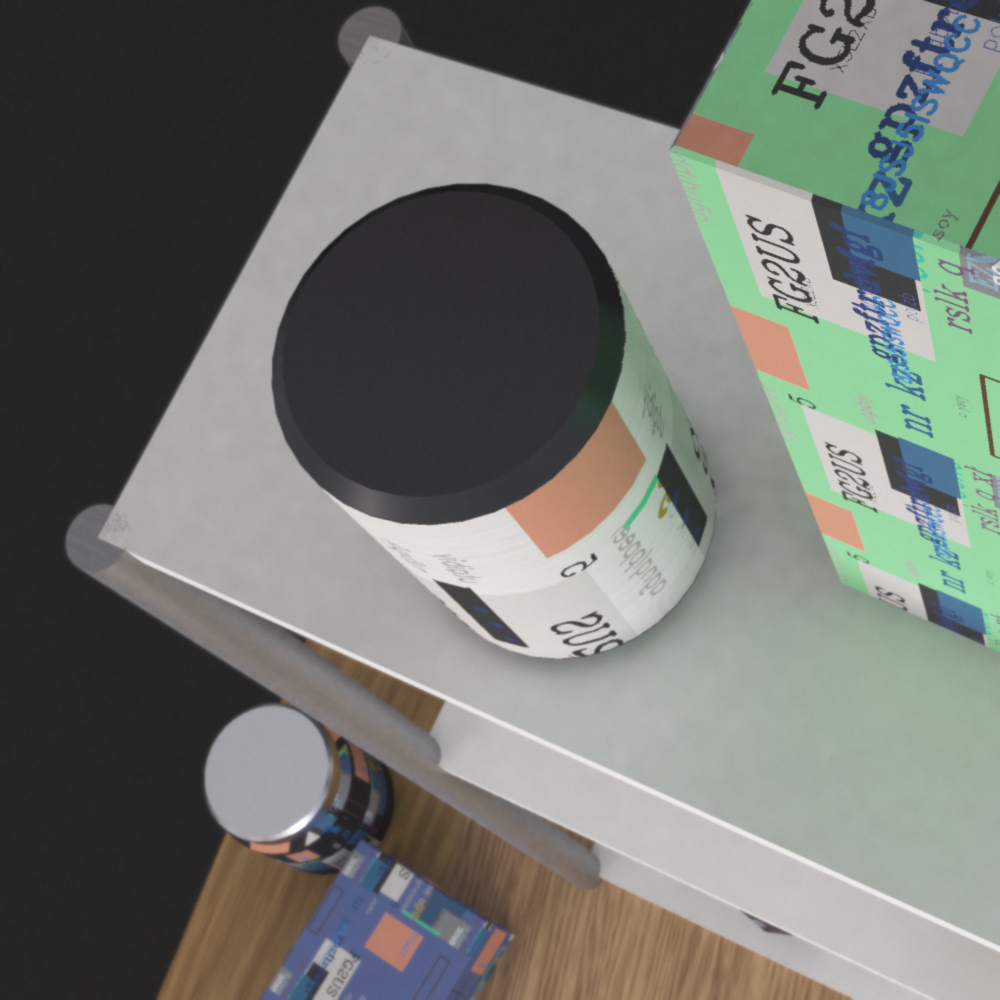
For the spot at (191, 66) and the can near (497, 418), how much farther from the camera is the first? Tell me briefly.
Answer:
The gap is 1.743 meters.
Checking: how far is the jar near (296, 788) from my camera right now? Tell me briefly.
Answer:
0.986 meters from the camera.
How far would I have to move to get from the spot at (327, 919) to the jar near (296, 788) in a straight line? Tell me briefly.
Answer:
Looks like 0.077 meters.
